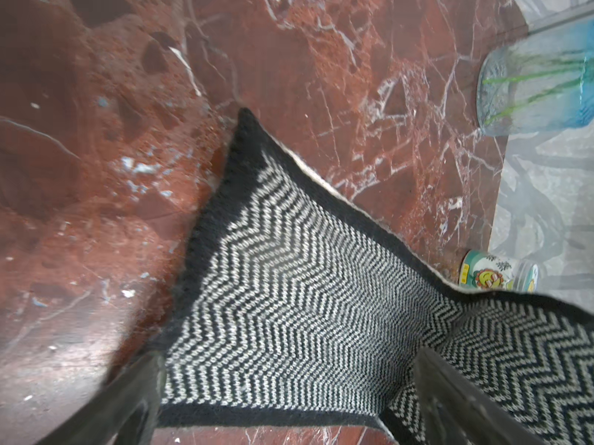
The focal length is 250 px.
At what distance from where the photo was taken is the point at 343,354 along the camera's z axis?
0.877 ft

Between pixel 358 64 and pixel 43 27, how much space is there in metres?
0.222

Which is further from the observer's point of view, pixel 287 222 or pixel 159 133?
pixel 287 222

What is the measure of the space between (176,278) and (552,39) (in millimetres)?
529

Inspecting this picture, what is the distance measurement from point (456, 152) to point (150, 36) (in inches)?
15.88

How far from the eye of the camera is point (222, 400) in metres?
0.184

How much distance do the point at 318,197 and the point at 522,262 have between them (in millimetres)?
395

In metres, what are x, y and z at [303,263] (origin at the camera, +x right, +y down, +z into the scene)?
(0.005, 0.033, 0.214)

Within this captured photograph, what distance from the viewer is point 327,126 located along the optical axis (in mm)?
225

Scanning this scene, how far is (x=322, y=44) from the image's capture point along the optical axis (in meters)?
0.208

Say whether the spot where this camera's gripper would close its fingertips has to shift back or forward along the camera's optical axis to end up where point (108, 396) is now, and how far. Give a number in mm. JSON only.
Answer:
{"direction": "back", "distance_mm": 26}

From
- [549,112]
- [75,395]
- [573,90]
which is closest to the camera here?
[75,395]

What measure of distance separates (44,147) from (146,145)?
0.044 m

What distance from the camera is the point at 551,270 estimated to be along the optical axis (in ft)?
1.721

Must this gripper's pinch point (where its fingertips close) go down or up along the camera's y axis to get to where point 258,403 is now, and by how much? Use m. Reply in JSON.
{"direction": "down", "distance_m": 0.089}

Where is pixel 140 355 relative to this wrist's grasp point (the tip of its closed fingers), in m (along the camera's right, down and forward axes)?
(-0.086, 0.020, 0.043)

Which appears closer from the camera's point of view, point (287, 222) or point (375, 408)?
point (287, 222)

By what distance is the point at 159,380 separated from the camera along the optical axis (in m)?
0.091

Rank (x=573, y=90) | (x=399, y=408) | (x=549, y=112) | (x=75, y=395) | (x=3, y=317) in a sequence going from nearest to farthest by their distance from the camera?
1. (x=3, y=317)
2. (x=75, y=395)
3. (x=399, y=408)
4. (x=573, y=90)
5. (x=549, y=112)

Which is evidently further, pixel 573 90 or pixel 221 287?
pixel 573 90

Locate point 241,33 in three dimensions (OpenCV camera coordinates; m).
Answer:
(-0.038, -0.120, 0.167)

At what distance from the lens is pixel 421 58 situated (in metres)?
0.295

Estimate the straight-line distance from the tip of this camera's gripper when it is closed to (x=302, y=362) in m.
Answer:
0.152

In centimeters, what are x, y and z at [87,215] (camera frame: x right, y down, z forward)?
(-11.3, -0.4, 13.1)

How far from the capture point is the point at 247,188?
173 mm

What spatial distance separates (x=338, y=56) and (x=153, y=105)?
0.161 meters

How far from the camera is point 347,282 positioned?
25.4cm
